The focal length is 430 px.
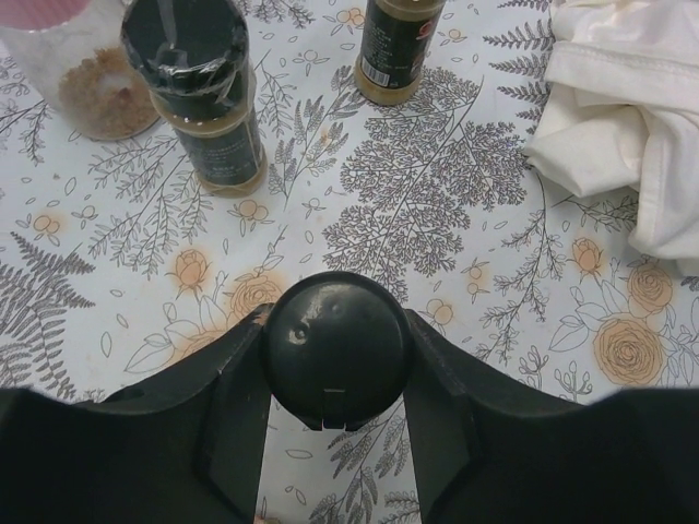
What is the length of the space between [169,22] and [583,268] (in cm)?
23.3

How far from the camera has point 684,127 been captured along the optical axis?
0.680 ft

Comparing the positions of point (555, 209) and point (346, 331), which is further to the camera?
point (555, 209)

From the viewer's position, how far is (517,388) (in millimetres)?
81

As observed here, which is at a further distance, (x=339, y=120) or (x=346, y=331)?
(x=339, y=120)

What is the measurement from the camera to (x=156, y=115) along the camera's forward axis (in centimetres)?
24.0

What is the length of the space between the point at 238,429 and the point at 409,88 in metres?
0.215

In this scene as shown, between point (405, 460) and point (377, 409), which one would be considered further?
point (405, 460)

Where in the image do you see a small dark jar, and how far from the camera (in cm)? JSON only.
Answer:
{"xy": [336, 348], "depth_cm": 11.6}

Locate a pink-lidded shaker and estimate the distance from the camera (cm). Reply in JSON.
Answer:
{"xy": [55, 55], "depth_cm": 18.2}

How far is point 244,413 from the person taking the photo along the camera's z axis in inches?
3.94

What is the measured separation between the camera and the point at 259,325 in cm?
12.3

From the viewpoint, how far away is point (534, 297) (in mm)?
235

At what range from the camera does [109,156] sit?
23.8 centimetres

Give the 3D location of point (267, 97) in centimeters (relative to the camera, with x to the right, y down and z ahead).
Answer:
(-4.4, -10.0, 25.3)

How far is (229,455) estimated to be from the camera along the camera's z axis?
8.9 centimetres

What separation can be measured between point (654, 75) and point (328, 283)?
0.211 m

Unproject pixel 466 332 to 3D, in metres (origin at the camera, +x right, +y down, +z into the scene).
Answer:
(0.067, 0.035, 0.227)

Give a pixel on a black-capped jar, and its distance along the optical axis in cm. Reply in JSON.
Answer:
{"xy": [201, 97], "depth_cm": 14.6}

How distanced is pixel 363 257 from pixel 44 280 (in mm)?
167
